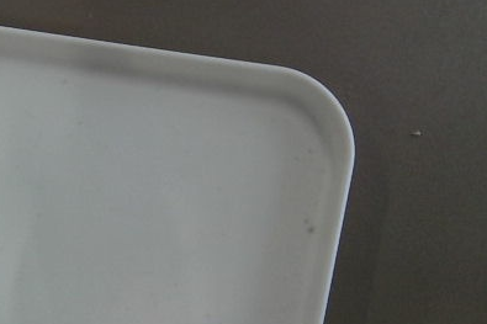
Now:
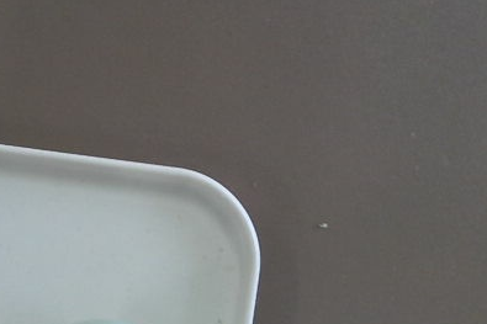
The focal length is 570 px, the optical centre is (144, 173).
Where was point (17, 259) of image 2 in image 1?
[113, 157]
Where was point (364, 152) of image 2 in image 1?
[461, 65]
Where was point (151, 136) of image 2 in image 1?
[250, 46]
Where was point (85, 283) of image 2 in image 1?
[177, 182]
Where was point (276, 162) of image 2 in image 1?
[373, 72]
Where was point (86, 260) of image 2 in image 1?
[180, 160]
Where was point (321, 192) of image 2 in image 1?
[416, 102]
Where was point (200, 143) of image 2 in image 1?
[298, 54]
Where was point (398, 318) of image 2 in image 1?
out of view
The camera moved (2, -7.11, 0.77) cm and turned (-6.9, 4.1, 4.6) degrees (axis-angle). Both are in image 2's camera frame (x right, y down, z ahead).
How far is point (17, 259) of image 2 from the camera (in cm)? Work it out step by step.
Match in image 1: (113, 157)
Lens distortion: small
With the camera's turn undone = (113, 157) rotated by (6.9, -4.1, -4.6) degrees = (67, 92)
Parallax in y = 92 - 259 = -167 px
Pixels from centre = 92 - 173 = -81 px
Depth = (focal length * move down - pixels from centre * move ahead) / parallax = (570 * (-7.11) - (-81) * 0.77) / (-167) = (-4052.7 - (-62.37)) / (-167) = -3990.33 / (-167) = 23.9 cm
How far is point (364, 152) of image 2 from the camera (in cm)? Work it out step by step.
Match in image 1: (461, 65)
Lens distortion: small
With the camera's turn undone = (461, 65) rotated by (6.9, -4.1, -4.6) degrees = (407, -27)
Parallax in y = -27 - 152 = -179 px
Pixels from centre = -27 - 173 = -200 px
Depth = (focal length * move down - pixels from centre * move ahead) / parallax = (570 * (-7.11) - (-200) * 0.77) / (-179) = (-4052.7 - (-154)) / (-179) = -3898.7 / (-179) = 21.8 cm
